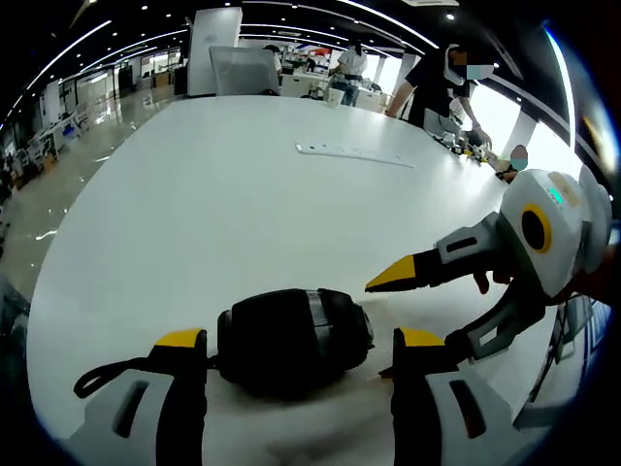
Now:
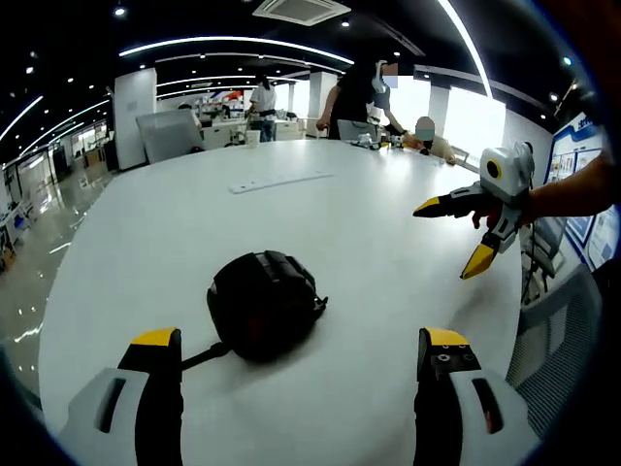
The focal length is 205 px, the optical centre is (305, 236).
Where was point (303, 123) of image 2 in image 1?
[385, 99]
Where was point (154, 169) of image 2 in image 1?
[220, 102]
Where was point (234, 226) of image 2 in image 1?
[287, 191]
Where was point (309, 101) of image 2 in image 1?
[396, 79]
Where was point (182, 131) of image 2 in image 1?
[260, 72]
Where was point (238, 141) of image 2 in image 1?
[316, 96]
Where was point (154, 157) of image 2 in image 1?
[224, 91]
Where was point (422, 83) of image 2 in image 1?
[513, 104]
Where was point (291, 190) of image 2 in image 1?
[362, 168]
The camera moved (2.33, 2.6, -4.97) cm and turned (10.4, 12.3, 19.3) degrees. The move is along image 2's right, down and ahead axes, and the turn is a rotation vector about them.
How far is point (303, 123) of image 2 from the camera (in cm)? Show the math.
Same point in image 1: (385, 99)
Lens distortion: too large to triangulate
Estimated depth ≈ 541.6 cm
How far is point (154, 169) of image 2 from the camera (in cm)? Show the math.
Same point in image 1: (220, 102)
Lens distortion: too large to triangulate
Estimated depth ≈ 66.3 cm
